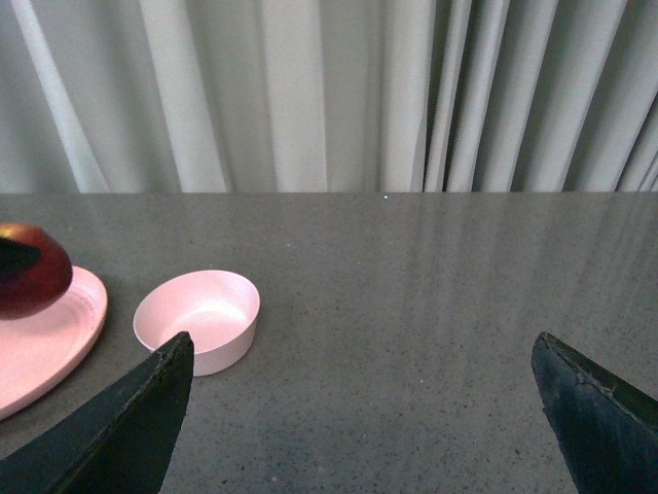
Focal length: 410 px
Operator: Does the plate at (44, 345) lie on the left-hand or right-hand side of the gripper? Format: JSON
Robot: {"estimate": "left"}
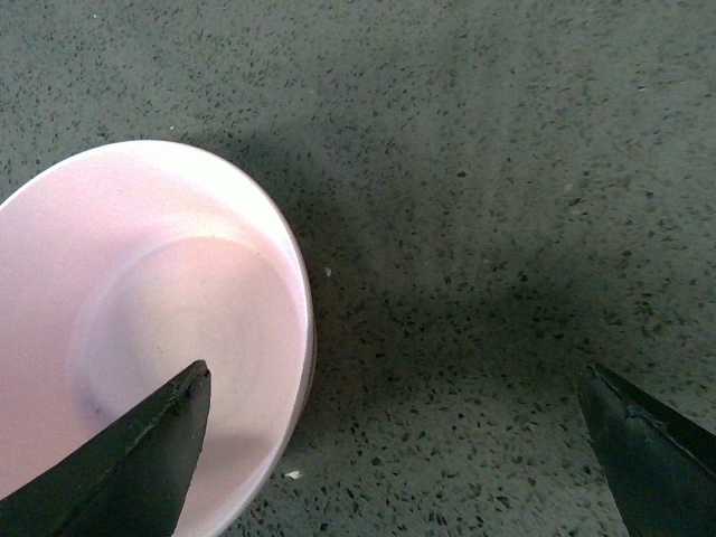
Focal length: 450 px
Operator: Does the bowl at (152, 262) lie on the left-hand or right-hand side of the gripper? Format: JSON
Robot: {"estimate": "left"}
